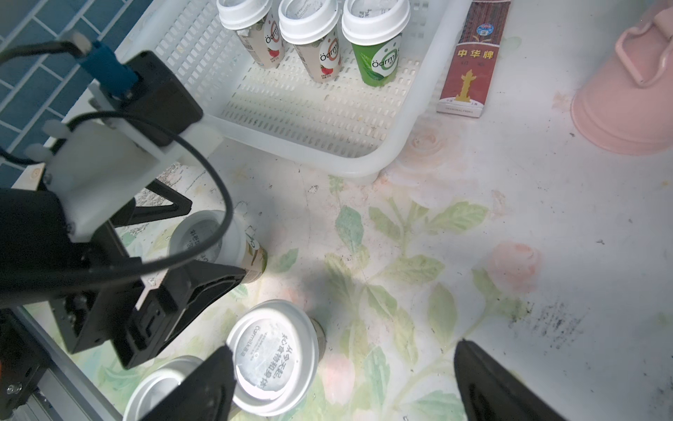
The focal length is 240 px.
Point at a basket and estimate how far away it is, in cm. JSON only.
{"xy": [340, 125], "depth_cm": 30.9}
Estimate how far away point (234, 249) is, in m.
0.213
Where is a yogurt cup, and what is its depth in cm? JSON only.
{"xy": [309, 18], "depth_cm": 25.9}
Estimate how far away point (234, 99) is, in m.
0.365
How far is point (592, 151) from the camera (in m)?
0.235
